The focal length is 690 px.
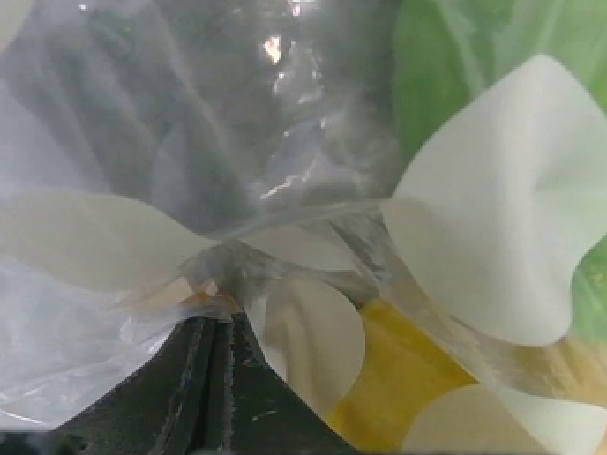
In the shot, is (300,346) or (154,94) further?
(300,346)

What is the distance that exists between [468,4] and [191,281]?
73 millimetres

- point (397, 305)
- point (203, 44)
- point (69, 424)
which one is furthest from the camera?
point (397, 305)

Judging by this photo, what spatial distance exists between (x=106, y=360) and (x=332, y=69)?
0.080 metres

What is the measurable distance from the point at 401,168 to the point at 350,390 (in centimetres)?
5.0

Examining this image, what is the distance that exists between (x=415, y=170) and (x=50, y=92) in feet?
0.222

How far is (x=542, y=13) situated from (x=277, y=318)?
76mm

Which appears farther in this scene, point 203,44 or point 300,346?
point 300,346

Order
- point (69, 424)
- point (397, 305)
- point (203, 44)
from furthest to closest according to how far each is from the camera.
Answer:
point (397, 305) > point (203, 44) > point (69, 424)

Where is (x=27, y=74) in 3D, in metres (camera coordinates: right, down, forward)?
(-0.048, -0.027, 0.118)

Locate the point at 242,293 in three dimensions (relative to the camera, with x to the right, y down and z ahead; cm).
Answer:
(-1.3, 1.4, 14.2)

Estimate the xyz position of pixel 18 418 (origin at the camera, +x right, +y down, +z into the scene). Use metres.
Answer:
(-0.066, 0.044, 0.154)

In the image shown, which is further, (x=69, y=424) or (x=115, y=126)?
(x=115, y=126)

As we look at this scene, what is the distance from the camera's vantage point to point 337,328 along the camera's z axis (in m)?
0.145

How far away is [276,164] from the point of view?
12.8 centimetres

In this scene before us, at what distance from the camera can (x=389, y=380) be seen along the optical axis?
0.147 metres

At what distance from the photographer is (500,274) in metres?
0.136

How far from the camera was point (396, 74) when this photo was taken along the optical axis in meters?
0.125

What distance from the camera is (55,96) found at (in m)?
0.120

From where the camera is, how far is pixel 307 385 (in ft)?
0.486

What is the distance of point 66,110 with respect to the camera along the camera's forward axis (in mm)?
121

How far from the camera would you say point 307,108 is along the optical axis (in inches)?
4.95
